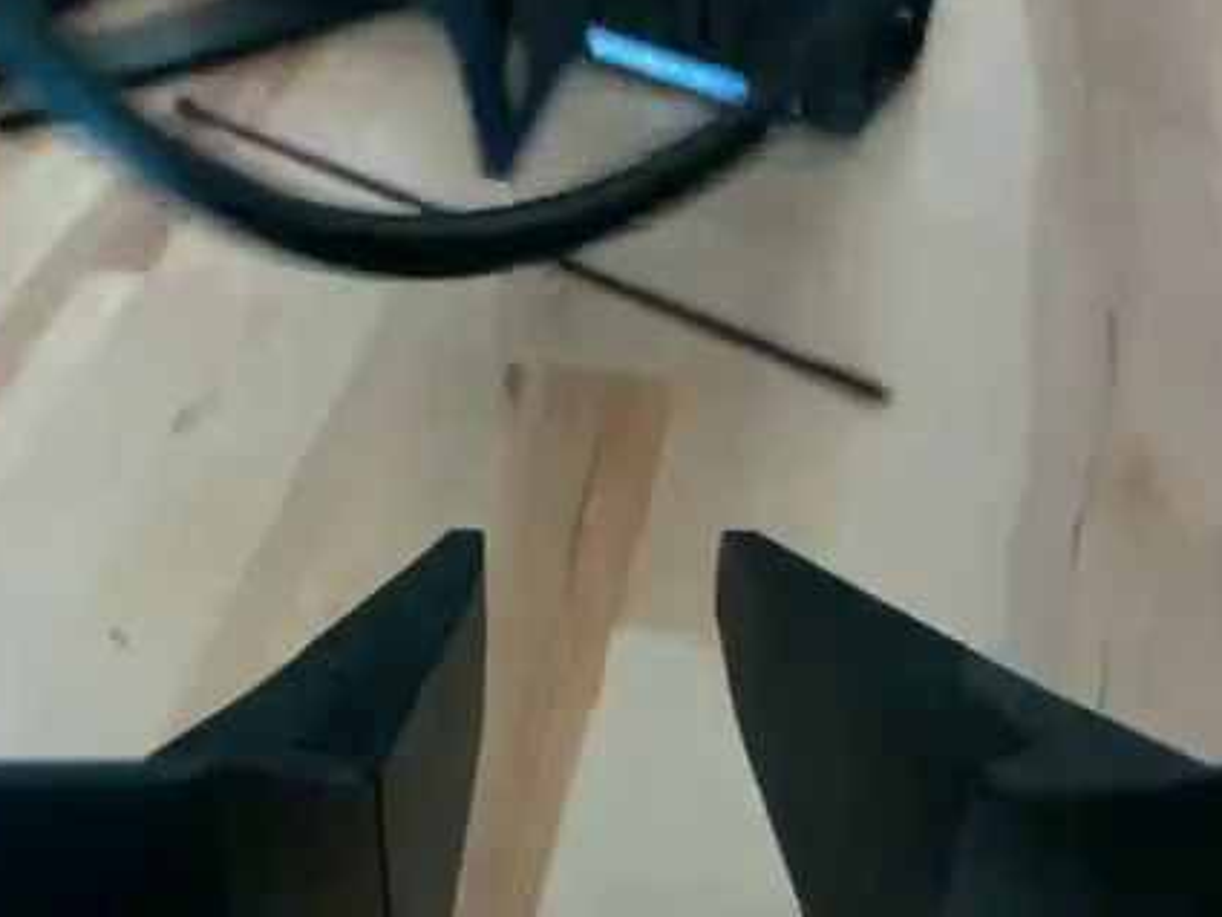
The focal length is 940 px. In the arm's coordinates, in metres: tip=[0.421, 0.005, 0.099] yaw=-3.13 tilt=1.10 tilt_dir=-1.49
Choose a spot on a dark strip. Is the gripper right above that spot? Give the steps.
Dark strip: pixel (811, 367)
Where the gripper would land: (642, 874)
Offset right in the picture ≈ 0.059 m
Offset up in the picture ≈ 0.128 m
Picture right, in the arm's axes = (cos(yaw), sin(yaw)) = (cos(-3.13), sin(-3.13)) = (-1.000, -0.012)
Picture up, in the arm's axes = (-sin(yaw), cos(yaw)) = (0.012, -1.000)
Move = offset right · picture right + offset up · picture up = 0.059 · (-1.000, -0.012) + 0.128 · (0.012, -1.000) = (-0.057, -0.129) m
Goal = tip + move = (0.421, 0.005) + (-0.057, -0.129) = (0.364, -0.124) m
Distance to move = √((-0.057)² + (-0.129)²) = 0.141 m
Lined up (within 0.02 m)? 0.141 ≥ 0.02, so no
